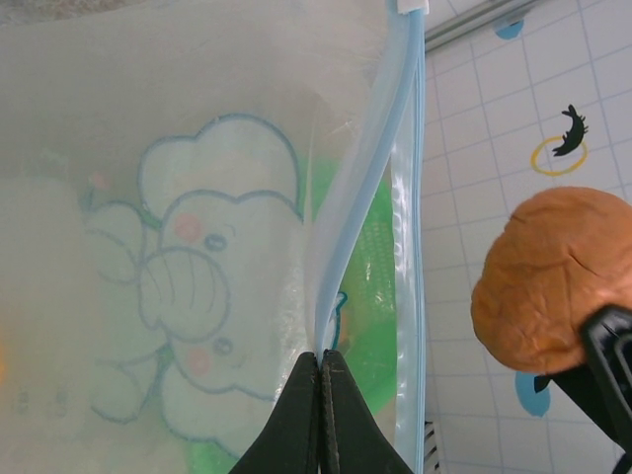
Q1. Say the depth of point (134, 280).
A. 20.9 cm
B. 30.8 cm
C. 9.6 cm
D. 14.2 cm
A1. A. 20.9 cm

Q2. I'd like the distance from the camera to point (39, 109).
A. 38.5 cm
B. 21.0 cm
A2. B. 21.0 cm

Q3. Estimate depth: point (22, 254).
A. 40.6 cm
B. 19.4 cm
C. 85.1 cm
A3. B. 19.4 cm

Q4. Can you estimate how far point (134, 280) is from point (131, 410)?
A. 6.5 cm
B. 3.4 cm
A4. A. 6.5 cm

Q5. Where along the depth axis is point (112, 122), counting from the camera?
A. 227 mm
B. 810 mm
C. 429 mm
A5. A. 227 mm

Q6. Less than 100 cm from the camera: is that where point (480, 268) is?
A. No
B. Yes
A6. B. Yes

